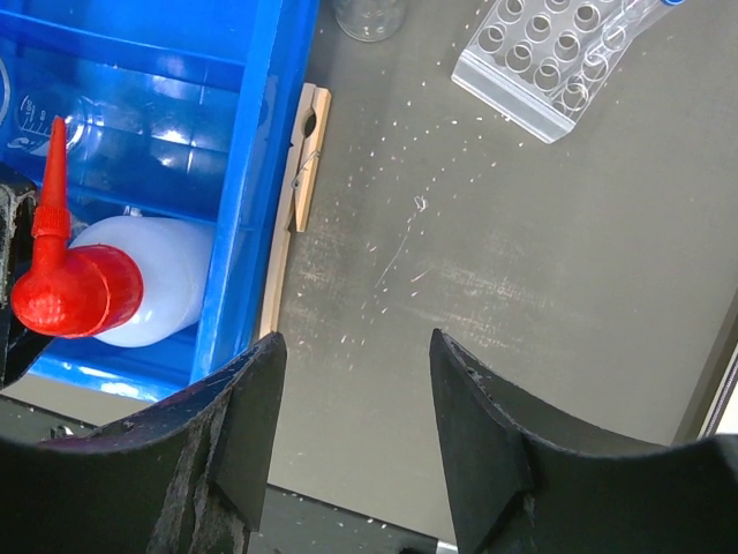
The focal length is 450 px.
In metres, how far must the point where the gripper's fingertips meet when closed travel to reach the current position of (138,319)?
0.110

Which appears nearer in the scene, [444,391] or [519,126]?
[444,391]

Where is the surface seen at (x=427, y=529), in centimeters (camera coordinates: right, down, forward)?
(4.1, 17.2, 31.2)

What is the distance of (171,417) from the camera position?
0.081 m

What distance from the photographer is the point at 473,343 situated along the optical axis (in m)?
0.299

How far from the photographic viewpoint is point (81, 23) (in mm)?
285

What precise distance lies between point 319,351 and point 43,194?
18.4cm

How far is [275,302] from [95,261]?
131mm

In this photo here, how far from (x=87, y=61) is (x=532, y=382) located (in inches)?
14.01

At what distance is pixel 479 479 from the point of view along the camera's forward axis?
8.9 cm

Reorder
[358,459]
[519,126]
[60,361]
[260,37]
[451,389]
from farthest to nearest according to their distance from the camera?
[358,459]
[519,126]
[60,361]
[260,37]
[451,389]

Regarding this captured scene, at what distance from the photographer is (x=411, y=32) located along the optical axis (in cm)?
28.2

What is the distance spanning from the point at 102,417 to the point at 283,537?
0.500 feet

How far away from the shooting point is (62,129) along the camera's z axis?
0.547ft

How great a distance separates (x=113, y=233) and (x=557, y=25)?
256mm

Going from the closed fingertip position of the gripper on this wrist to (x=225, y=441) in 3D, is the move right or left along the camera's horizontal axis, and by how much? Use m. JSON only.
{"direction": "left", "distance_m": 0.023}

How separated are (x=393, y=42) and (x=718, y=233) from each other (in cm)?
24.1

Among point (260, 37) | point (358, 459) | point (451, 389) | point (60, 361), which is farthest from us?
point (358, 459)

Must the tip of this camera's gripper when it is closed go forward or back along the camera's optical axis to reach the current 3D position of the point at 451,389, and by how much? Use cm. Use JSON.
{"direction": "back", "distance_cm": 3.3}

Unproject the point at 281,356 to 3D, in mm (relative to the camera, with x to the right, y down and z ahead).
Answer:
(-28, 24, 145)

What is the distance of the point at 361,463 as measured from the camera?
1.015 ft

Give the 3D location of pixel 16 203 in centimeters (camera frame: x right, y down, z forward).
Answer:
(-11.8, -2.6, 15.0)

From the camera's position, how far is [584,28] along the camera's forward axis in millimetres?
249

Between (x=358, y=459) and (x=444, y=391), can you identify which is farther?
(x=358, y=459)

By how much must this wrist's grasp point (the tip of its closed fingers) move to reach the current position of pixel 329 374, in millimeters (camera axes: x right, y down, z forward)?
(-23, 43, 156)

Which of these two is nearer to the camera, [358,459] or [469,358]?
[469,358]

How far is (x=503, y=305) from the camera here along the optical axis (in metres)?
0.295
